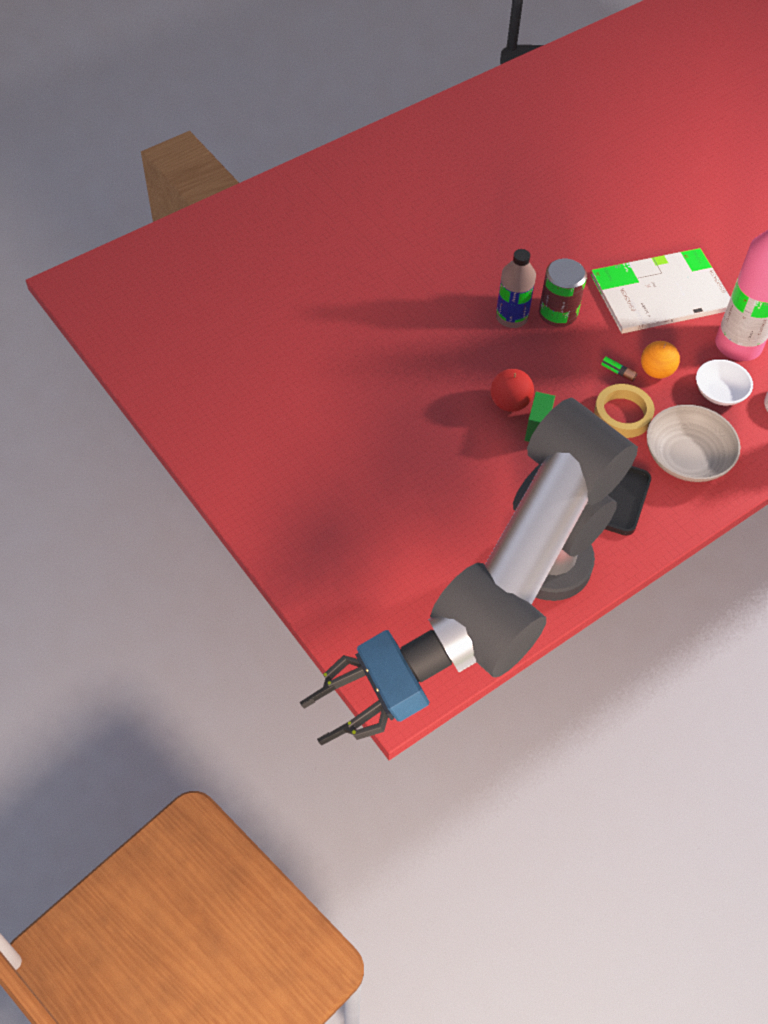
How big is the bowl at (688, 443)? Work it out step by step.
Actual size ≈ 15.4 cm
Endpoints: (648, 443), (739, 443)
Size in pixels = 739 − 648 = 91 px
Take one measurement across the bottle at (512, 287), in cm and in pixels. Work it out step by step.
Actual size ≈ 5.8 cm
Endpoints: (500, 285), (532, 290)
Size in pixels = √((532 − 500)² + (290 − 285)²) = 32 px
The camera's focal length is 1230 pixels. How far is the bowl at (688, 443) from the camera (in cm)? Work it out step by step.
Depth = focal length × actual size ÷ size in pixels = 1230 × 15.4 ÷ 91 = 208.2 cm
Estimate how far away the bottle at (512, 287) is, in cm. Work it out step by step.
Depth = focal length × actual size ÷ size in pixels = 1230 × 5.8 ÷ 32 = 222.9 cm
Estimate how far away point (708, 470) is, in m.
2.108
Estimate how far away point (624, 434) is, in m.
2.142
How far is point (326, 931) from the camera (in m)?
1.973
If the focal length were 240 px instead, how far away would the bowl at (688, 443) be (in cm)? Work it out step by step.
Depth = focal length × actual size ÷ size in pixels = 240 × 15.4 ÷ 91 = 40.6 cm
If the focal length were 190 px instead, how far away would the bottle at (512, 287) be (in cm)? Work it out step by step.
Depth = focal length × actual size ÷ size in pixels = 190 × 5.8 ÷ 32 = 34.4 cm
